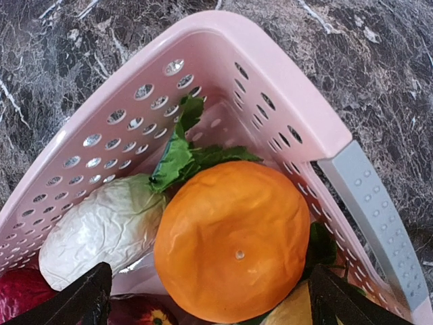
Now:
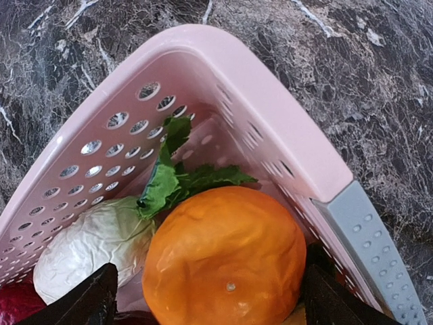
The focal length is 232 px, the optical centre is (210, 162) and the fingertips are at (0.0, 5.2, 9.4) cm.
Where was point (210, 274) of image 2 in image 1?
[221, 240]
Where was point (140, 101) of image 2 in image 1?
[165, 76]
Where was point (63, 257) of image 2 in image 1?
[74, 232]
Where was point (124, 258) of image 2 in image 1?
[135, 231]
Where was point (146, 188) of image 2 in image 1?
[158, 165]
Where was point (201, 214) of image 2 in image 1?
[214, 181]
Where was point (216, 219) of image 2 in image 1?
[228, 184]
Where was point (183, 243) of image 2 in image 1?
[196, 208]
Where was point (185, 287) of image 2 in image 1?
[196, 253]
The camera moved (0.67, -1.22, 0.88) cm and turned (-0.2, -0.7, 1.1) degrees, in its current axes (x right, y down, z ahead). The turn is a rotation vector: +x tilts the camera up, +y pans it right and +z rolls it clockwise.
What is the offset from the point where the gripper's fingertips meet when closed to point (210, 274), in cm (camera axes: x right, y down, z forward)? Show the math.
Match in image 1: (221, 240)
Lens distortion: too large to triangulate
Estimated depth ≈ 8.3 cm
Right of the camera ≈ 0.0 cm
Down from the camera ≈ 4.3 cm
From the fingertips = (right, down, depth) - fingertips = (0.0, 4.3, 8.3) - (0.0, 5.2, 9.4) = (0.0, -0.9, -1.1) cm
Between the fingers? maybe
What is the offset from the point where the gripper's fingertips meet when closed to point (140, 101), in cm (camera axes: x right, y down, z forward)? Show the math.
Match in image 1: (165, 76)
Lens distortion: small
Corrected for the turn = (165, 76) rotated by (0.2, 0.7, -1.1) degrees = (166, 76)
Shift in x = 166 - 140 = 26 px
Pixels from centre = 166 - 210 = -44 px
Depth = (focal length × move right - pixels from centre × move ahead) / shift = (232 × 0.67 - (-44) × 0.88) / 26 = (155.44 - (-38.72)) / 26 = 194.16 / 26 = 7.5 cm
Right of the camera ≈ -2.4 cm
Down from the camera ≈ -2.1 cm
From the fingertips = (right, down, depth) - fingertips = (-2.4, -2.1, 7.5) - (0.0, 5.2, 9.4) = (-2.4, -7.3, -1.9) cm
Between the fingers? no
